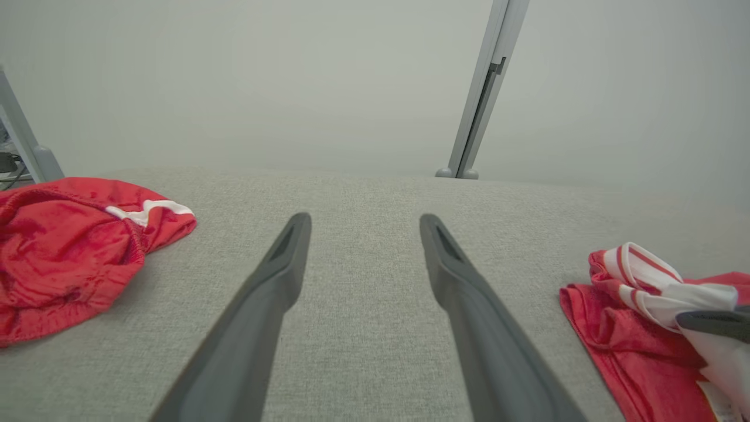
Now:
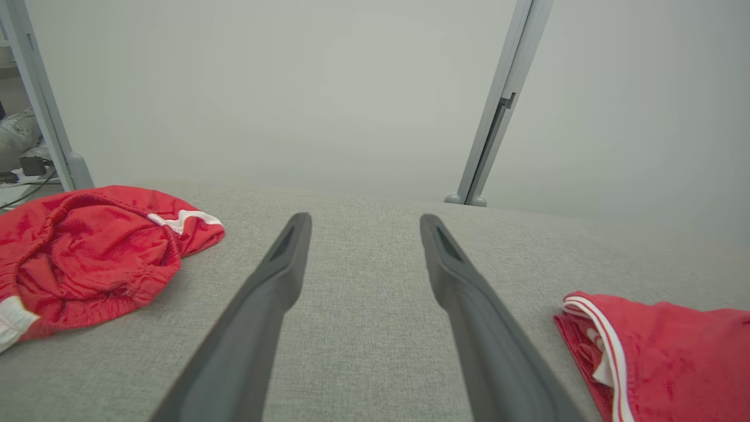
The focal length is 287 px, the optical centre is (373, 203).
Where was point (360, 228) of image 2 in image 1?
[345, 209]
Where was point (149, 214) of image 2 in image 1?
[107, 207]
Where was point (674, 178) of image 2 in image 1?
[667, 141]
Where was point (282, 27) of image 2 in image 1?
out of view
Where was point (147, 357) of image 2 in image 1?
[110, 367]
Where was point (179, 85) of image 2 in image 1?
[143, 65]
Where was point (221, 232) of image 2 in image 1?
[192, 222]
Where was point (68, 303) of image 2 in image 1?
[22, 312]
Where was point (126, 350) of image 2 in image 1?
[87, 361]
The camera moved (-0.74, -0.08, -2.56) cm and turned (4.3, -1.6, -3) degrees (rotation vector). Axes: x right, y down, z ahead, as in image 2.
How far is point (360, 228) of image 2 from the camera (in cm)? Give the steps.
In image 1: (345, 209)
Lens distortion: small
Without the rotation = (345, 209) rotated by (-4.3, 1.6, 3) degrees = (352, 229)
Shift in x = 352 - 360 = -8 px, too small to triangulate
Depth by eye ~ 34.7 cm
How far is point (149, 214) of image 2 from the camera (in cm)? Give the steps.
In image 1: (107, 207)
Lens distortion: too large to triangulate
Depth by eye ~ 26.3 cm
